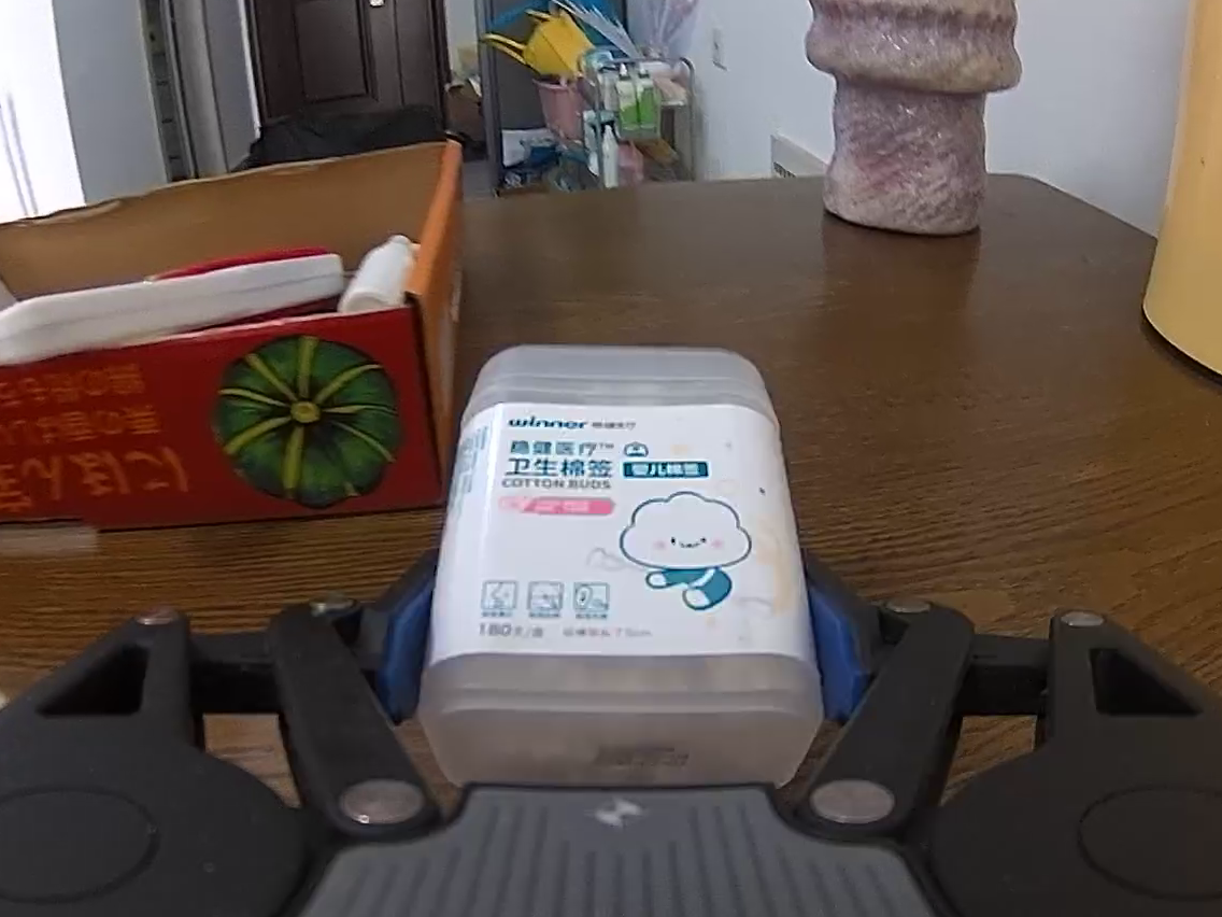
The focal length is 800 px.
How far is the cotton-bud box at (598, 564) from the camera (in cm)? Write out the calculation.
True size ≈ 5.4 cm
Endpoints: (438, 564), (803, 566)
Size in the image = √((803 - 438)² + (566 - 564)²) = 365 px
Depth = focal length × true size / size in the image = 800 × 5.4 / 365 = 11.8 cm
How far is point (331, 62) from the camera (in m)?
4.129
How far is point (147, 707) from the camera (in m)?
0.066
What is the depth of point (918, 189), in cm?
44.8
